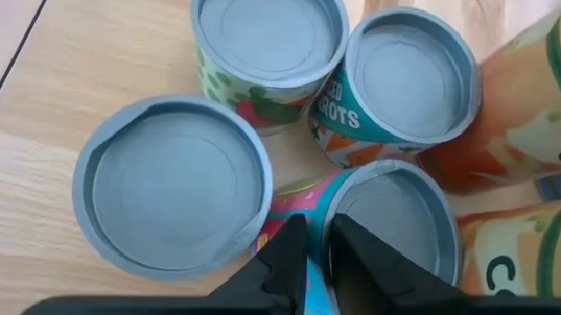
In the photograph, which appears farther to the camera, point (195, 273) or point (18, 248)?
point (18, 248)

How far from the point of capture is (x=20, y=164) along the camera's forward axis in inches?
6.16

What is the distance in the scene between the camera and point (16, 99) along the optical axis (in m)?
0.164

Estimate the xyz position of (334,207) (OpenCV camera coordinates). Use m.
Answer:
(0.017, 0.015, 0.102)

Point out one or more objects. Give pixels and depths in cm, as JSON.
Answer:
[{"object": "larger grey-topped can", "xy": [171, 194], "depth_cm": 11.7}, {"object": "teal carrot can", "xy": [410, 78], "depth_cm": 14.7}, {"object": "pink-sided tin", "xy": [392, 227], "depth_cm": 12.1}, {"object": "green-labelled can", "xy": [266, 32], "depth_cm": 13.9}]

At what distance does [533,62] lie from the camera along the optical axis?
0.127 meters

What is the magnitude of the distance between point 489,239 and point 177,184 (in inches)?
4.57

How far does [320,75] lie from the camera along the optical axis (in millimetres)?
134

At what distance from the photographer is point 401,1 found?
10.98 inches

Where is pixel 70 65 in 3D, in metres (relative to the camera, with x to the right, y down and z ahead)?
(-0.106, -0.046, 0.174)

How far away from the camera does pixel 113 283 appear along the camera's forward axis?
0.150 metres

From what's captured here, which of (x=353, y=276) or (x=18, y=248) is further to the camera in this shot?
(x=18, y=248)

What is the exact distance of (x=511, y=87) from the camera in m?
0.136

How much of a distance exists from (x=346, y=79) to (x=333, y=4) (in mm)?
33

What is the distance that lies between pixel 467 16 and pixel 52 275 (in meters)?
0.344

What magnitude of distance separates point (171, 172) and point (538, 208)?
12.9 cm

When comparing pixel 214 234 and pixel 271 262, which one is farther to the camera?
pixel 214 234

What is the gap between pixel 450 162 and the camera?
17.6 cm
